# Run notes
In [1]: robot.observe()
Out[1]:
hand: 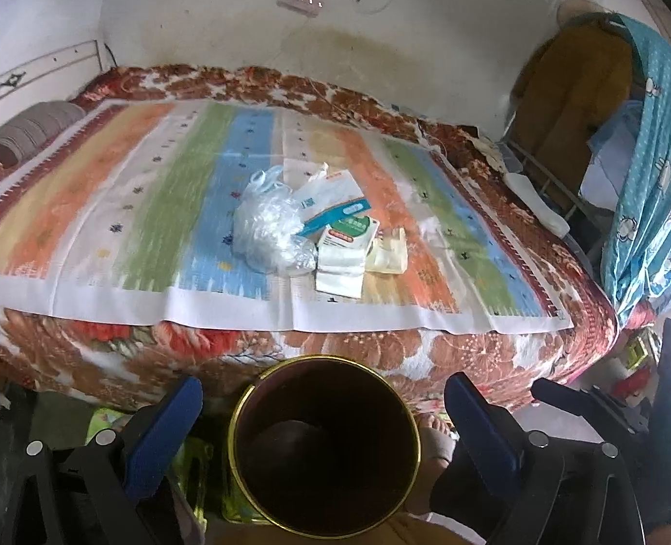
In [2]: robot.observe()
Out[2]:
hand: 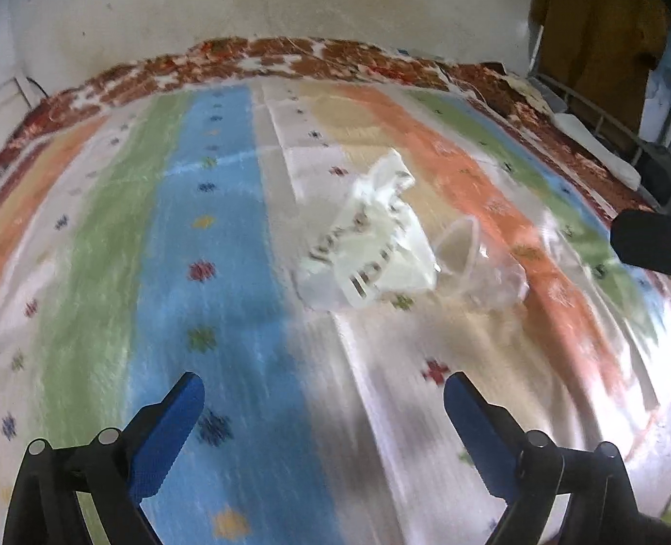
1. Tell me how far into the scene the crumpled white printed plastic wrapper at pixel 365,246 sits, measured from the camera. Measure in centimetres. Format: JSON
{"answer_cm": 19.3}
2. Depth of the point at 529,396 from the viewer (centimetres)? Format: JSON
{"answer_cm": 16.9}
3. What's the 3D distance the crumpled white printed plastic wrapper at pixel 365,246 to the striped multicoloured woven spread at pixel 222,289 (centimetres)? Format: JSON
{"answer_cm": 10.6}
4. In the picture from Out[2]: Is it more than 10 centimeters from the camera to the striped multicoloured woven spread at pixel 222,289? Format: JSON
{"answer": true}
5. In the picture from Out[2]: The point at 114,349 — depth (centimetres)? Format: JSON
{"answer_cm": 16.1}
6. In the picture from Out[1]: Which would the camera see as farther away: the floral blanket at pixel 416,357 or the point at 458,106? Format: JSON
{"answer": "point at 458,106"}
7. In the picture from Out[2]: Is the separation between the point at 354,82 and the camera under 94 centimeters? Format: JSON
{"answer": true}
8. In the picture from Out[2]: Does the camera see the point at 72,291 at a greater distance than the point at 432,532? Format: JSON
{"answer": true}
